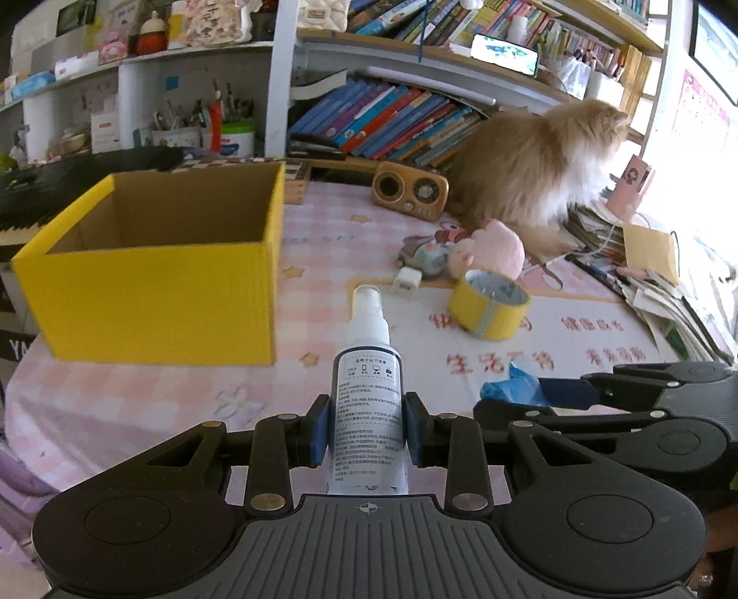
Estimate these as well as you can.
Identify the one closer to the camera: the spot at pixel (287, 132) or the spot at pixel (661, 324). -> The spot at pixel (661, 324).
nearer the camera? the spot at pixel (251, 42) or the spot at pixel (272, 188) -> The spot at pixel (272, 188).
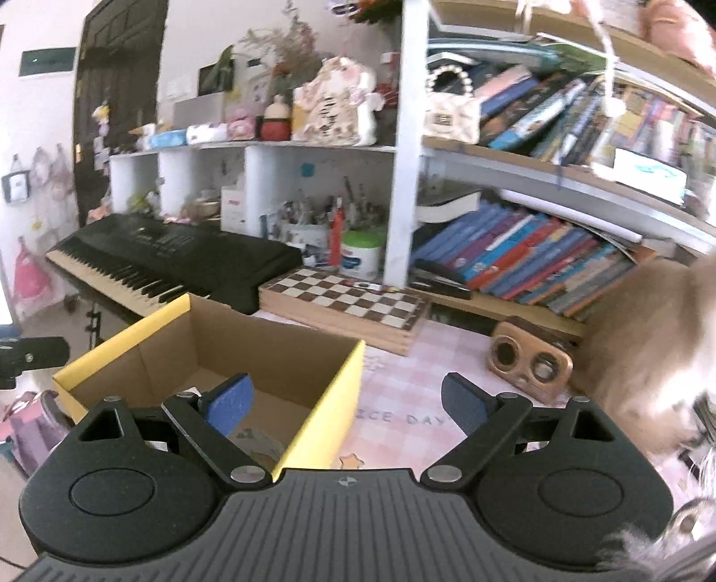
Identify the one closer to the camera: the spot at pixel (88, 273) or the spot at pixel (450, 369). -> The spot at pixel (450, 369).
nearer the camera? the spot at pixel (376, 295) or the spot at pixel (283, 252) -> The spot at pixel (376, 295).
